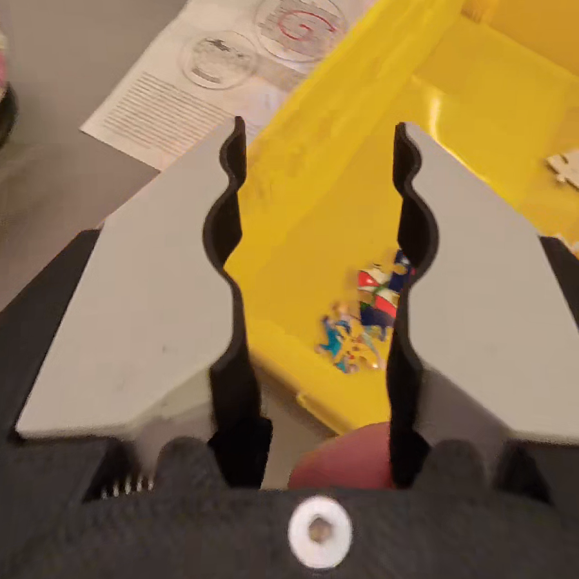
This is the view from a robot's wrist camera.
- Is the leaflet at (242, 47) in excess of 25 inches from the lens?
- no
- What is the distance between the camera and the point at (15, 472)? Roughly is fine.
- about 7 centimetres
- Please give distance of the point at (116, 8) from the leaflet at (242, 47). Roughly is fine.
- about 9 centimetres
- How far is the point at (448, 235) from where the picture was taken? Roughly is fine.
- about 9 centimetres
